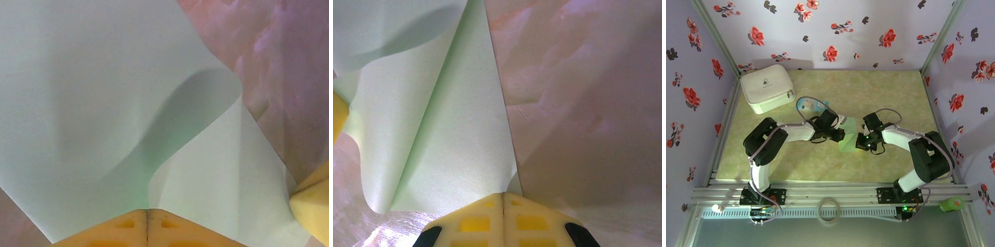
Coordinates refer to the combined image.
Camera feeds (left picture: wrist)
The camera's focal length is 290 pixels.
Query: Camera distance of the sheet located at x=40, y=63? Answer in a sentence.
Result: The sheet located at x=40, y=63 lies at roughly 3.8 inches from the camera.
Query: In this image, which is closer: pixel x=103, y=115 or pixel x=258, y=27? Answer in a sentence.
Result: Of pixel x=103, y=115 and pixel x=258, y=27, the shallower in depth is pixel x=103, y=115.
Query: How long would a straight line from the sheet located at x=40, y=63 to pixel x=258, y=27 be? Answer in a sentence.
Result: In the real scene, the sheet located at x=40, y=63 and pixel x=258, y=27 are separated by 4.3 inches, point to point.
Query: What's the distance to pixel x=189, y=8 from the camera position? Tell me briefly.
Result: Measured from the camera, pixel x=189, y=8 is 5.1 inches away.
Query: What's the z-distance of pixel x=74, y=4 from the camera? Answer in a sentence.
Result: By my estimate, pixel x=74, y=4 is 4.1 inches from the camera.
